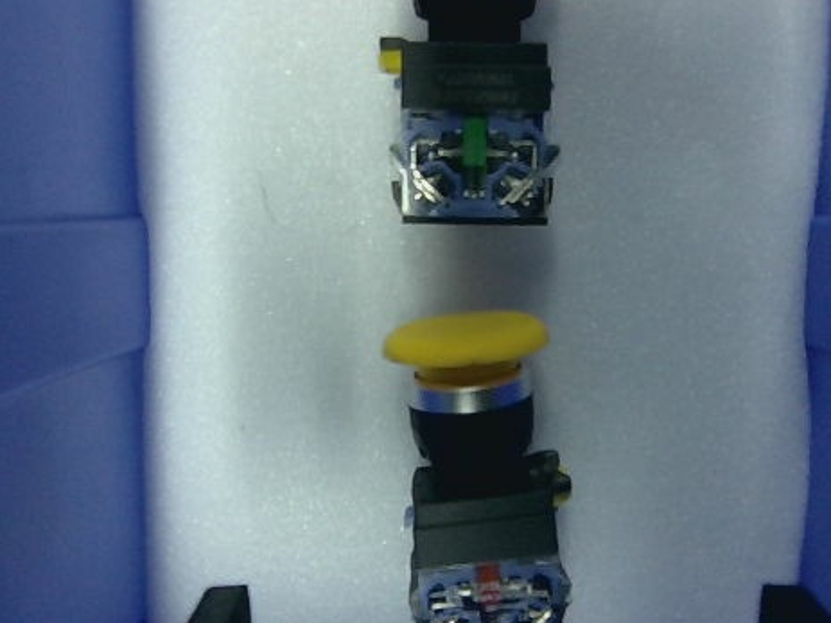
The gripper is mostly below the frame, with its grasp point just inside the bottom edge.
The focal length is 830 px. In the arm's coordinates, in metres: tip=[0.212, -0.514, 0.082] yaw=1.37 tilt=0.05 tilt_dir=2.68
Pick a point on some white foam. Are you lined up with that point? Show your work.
White foam: at (681, 20)
Where the gripper would land: (502, 548)
Offset right in the image ≈ 0.048 m
Offset up in the image ≈ 0.123 m
Image right, in the arm's axes = (cos(yaw), sin(yaw)) = (cos(1.37), sin(1.37)) = (0.199, 0.980)
Image up, in the arm's axes = (-sin(yaw), cos(yaw)) = (-0.980, 0.199)
Move = offset right × image right + offset up × image up = 0.048 × (0.199, 0.980) + 0.123 × (-0.980, 0.199) = (-0.111, 0.072) m
New position = tip + move = (0.212, -0.514) + (-0.111, 0.072) = (0.101, -0.442) m
Distance to move = √((-0.111)² + 0.072²) = 0.132 m
Lined up (within 0.02 m)? 0.132 ≥ 0.02, so no
